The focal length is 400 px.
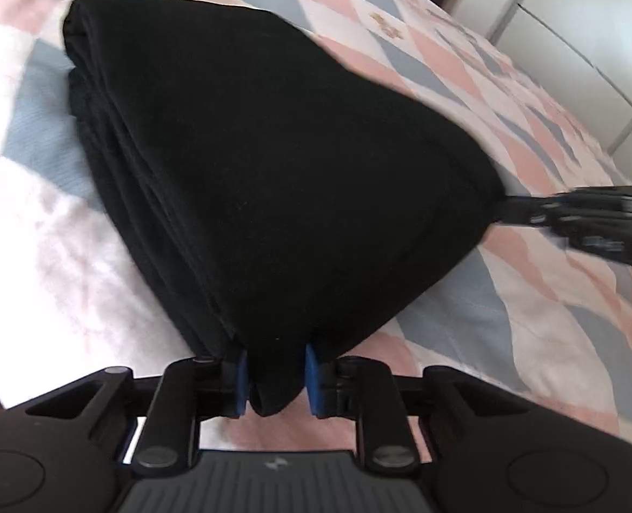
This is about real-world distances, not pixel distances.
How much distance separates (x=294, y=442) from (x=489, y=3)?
2163 mm

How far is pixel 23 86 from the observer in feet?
0.673

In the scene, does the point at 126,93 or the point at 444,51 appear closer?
the point at 126,93

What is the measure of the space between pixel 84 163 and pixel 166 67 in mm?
74

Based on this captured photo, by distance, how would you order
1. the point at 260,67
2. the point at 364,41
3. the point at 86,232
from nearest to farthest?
1. the point at 86,232
2. the point at 260,67
3. the point at 364,41

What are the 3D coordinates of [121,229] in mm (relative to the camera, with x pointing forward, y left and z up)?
(191, 100, 14)

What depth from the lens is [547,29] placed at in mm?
1513

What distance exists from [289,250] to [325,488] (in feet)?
0.378

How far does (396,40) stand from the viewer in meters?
0.636

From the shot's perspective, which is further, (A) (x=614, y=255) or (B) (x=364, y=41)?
(B) (x=364, y=41)

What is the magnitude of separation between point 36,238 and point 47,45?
0.181m

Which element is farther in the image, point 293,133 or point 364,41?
point 364,41

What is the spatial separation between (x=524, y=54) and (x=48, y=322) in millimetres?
2167

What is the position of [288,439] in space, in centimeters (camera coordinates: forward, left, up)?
(17.0, 1.1, -8.3)

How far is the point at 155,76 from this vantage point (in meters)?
0.186

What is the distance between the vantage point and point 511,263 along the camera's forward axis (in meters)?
0.351

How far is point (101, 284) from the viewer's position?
0.578ft

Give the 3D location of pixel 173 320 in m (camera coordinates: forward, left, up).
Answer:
(0.177, 0.065, -0.030)

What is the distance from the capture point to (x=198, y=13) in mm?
224

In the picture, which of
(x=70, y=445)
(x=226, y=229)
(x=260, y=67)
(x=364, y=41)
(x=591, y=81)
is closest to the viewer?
(x=70, y=445)

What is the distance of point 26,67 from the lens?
0.701 ft

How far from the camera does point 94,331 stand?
0.535 feet

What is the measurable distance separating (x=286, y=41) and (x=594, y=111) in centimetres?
201.0
